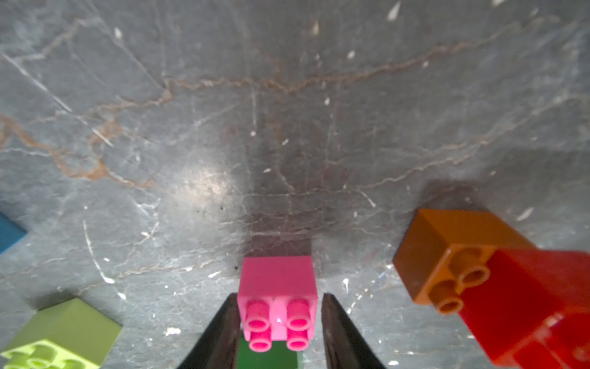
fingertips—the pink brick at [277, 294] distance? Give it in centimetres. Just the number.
1.8
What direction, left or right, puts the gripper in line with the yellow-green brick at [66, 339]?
left
